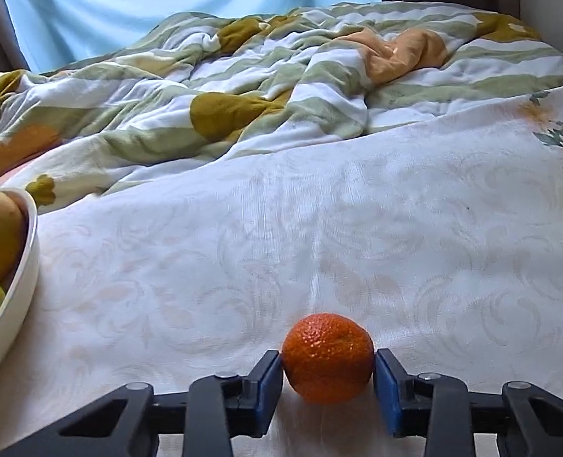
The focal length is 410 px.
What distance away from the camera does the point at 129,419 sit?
79 millimetres

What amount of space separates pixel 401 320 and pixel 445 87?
2.042 ft

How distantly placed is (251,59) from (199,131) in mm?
327

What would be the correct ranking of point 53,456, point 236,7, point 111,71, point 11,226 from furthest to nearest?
point 236,7 > point 111,71 > point 11,226 > point 53,456

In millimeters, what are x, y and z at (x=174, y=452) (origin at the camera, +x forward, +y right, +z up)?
(142, -45, -88)

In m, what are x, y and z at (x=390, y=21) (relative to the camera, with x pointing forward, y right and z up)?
(0.903, 0.257, 0.528)

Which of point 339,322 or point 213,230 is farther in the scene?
point 213,230

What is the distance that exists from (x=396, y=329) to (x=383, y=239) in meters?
0.053

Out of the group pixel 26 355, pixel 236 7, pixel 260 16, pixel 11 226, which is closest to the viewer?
pixel 26 355

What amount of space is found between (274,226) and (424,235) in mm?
81

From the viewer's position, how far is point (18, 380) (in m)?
0.187

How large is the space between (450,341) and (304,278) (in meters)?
0.076

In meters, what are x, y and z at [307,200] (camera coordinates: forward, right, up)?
(0.235, 0.015, 0.016)

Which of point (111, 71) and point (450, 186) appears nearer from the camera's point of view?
point (450, 186)

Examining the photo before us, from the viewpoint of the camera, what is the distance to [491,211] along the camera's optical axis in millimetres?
205

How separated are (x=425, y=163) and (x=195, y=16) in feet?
3.648

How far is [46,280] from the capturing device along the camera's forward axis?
237 millimetres

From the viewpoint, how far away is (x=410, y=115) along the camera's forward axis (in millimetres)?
625

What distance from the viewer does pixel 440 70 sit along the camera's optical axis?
2.325 ft

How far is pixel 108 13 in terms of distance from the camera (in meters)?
1.223

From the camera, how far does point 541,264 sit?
175 millimetres

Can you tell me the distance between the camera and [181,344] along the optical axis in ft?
0.608

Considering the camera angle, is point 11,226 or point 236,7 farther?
point 236,7
